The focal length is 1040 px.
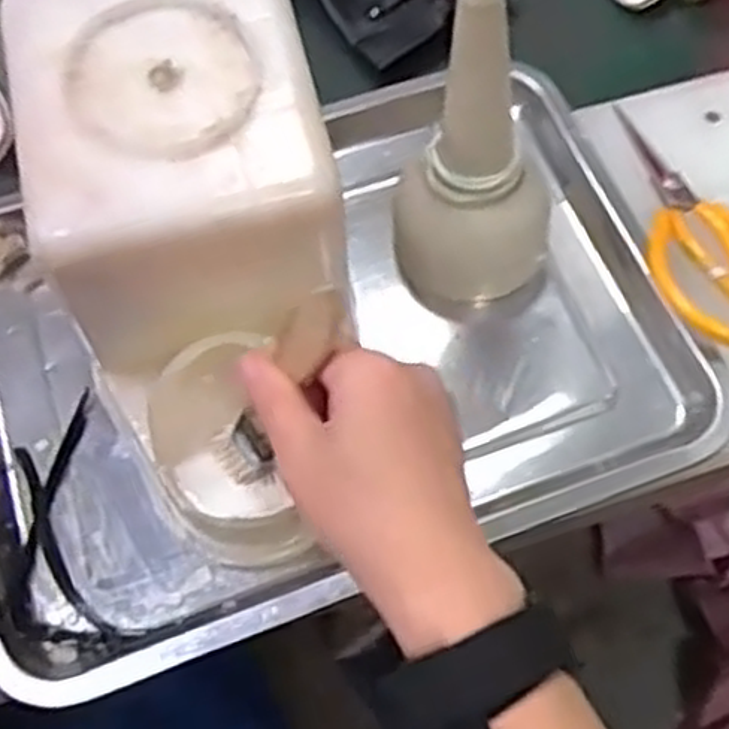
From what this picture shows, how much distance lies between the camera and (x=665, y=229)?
1.906ft

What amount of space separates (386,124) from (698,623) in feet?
2.84

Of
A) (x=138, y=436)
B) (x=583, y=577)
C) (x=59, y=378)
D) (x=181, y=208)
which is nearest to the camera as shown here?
(x=181, y=208)

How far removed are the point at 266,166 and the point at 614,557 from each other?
3.082 feet

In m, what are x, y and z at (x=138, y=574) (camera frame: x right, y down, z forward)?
(-0.111, 0.103, 0.521)

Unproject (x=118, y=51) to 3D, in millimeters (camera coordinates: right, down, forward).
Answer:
(-107, -136, 450)

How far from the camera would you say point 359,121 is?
0.64 meters

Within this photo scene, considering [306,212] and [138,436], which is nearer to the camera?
[306,212]

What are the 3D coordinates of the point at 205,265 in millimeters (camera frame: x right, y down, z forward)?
(-66, -42, 436)

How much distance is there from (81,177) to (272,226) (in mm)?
81

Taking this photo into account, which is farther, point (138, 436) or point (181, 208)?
point (138, 436)

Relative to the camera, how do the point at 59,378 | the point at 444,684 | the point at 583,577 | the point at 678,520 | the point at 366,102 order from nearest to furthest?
1. the point at 444,684
2. the point at 59,378
3. the point at 366,102
4. the point at 678,520
5. the point at 583,577

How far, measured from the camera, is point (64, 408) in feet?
1.84

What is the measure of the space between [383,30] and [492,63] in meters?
0.28

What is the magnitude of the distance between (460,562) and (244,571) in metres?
0.20

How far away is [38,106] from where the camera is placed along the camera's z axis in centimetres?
43.9

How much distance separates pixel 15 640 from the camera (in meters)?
0.49

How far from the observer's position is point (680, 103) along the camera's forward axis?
2.161 ft

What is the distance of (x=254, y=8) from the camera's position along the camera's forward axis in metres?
0.46

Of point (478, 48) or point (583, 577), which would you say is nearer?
point (478, 48)

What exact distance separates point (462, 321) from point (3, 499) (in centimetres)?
26.6

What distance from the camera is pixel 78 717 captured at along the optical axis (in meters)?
0.53

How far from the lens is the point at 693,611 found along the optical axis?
1.26 m
